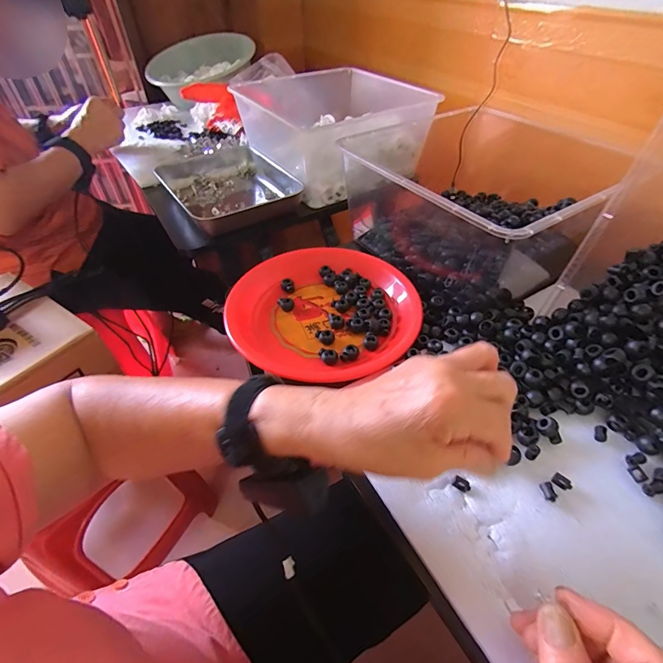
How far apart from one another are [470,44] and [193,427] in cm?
106.1

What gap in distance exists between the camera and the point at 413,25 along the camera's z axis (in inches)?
39.99

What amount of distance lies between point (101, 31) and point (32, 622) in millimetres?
1526

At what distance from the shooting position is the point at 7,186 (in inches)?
24.37

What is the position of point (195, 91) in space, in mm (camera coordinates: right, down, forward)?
(-318, -559, 875)

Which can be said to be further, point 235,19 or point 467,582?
point 235,19

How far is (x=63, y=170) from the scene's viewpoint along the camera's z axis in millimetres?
662

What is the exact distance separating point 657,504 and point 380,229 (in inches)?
17.14

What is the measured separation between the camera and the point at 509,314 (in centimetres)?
43.2

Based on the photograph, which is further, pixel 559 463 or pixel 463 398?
pixel 559 463

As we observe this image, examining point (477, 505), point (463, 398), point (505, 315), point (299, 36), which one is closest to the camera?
point (463, 398)

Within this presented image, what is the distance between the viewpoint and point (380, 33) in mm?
1106

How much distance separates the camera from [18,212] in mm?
652

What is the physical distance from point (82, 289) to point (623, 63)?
105.7 cm

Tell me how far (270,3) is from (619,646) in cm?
150.1

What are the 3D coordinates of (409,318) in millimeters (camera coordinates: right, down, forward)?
(94, -16, 452)

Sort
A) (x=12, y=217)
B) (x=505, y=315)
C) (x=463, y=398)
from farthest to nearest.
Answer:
(x=12, y=217) → (x=505, y=315) → (x=463, y=398)

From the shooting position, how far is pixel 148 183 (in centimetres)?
74.7

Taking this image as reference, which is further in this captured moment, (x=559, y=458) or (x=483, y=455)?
(x=559, y=458)

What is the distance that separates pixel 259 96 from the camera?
31.41 inches

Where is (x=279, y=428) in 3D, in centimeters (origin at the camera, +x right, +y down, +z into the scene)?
(-3.4, 6.3, 24.6)

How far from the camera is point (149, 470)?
312 millimetres

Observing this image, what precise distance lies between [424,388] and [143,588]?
384 millimetres
